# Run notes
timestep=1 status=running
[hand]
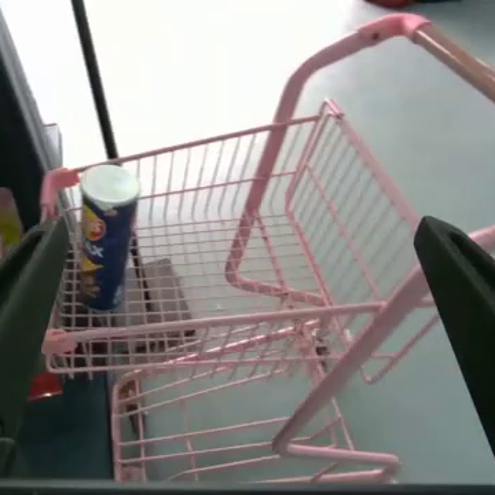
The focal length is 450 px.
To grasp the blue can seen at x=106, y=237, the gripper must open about 5.5 centimeters.
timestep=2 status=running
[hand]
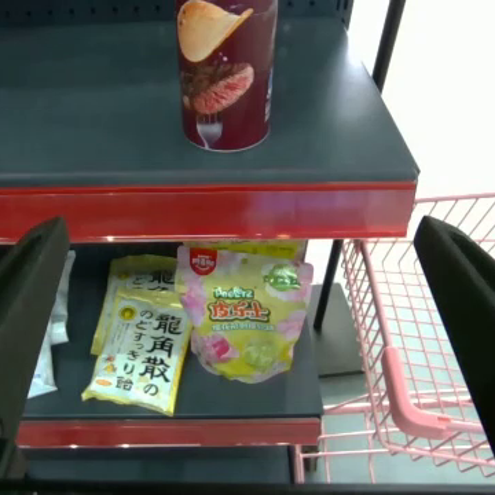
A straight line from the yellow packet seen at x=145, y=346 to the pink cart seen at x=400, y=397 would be 36.8 centimeters long.
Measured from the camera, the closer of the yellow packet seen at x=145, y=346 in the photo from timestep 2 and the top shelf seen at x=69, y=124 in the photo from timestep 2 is the top shelf.
